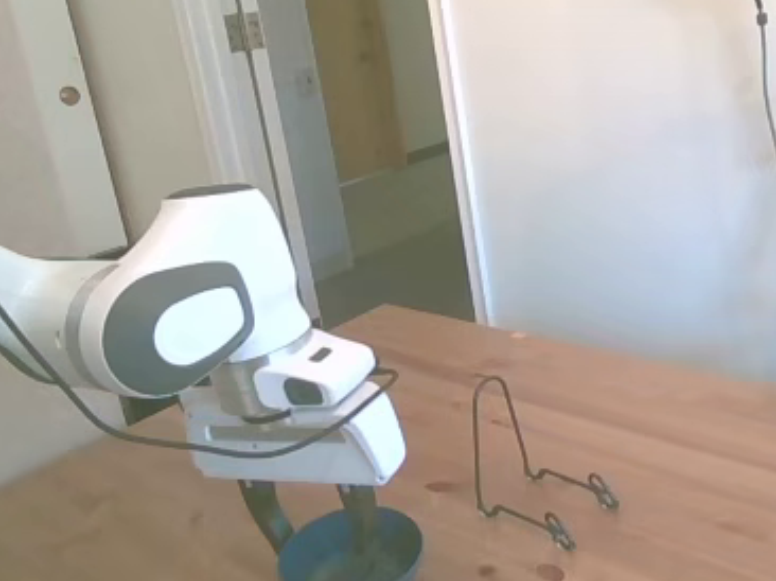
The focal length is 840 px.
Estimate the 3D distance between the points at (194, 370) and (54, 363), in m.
0.105
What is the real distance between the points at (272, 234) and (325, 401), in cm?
13.4
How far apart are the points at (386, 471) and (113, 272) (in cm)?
25.2
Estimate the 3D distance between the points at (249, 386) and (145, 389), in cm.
9.7
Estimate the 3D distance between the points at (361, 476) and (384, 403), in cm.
5.8
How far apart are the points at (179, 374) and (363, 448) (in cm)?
15.6
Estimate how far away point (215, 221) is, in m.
0.611
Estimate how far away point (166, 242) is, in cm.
59.1
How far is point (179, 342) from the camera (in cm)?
56.3
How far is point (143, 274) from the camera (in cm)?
56.4
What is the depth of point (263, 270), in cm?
63.5
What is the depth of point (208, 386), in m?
0.716
